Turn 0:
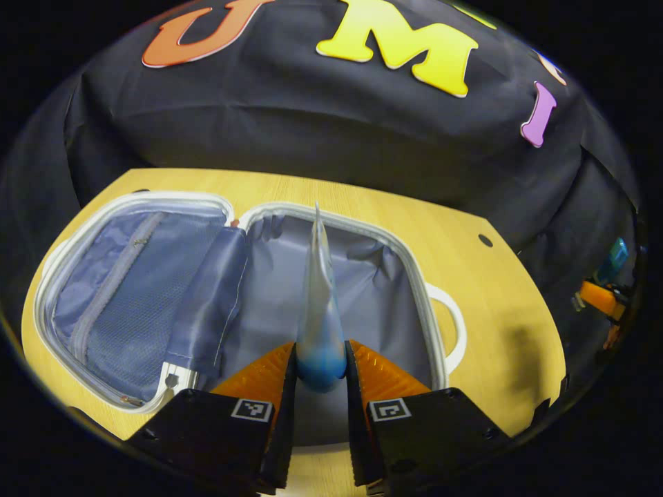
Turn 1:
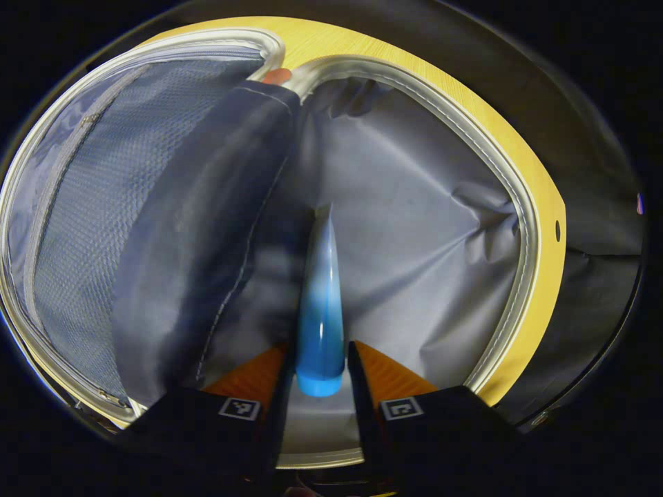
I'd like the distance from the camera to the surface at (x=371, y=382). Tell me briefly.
Approximately 83 millimeters.
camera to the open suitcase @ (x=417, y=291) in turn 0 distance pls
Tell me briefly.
220 millimeters, roughly.
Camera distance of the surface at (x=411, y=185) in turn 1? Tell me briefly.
152 millimeters or so.
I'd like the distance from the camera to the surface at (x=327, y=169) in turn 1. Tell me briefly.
Its depth is about 136 millimeters.
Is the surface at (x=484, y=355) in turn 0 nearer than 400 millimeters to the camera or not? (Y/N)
Y.
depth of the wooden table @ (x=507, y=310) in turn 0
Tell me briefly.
I'd say 297 millimeters.
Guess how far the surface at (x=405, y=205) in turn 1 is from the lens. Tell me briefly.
That's 155 millimeters.
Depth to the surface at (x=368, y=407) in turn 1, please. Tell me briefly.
64 millimeters, roughly.
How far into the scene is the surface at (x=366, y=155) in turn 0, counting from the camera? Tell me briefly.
That's 436 millimeters.
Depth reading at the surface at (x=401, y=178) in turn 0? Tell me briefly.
Depth: 489 millimeters.
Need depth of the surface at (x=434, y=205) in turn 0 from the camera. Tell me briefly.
That's 539 millimeters.
